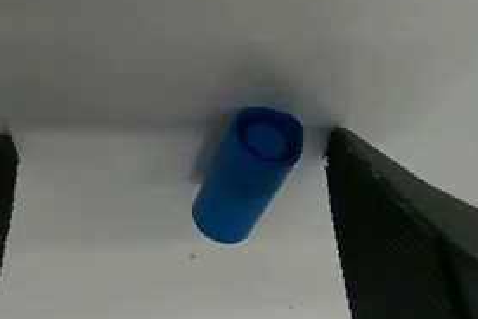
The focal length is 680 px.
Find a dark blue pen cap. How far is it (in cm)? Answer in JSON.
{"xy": [258, 153], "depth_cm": 13.5}
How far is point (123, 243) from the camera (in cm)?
17.8
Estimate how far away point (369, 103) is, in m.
0.140
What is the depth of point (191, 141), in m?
0.148
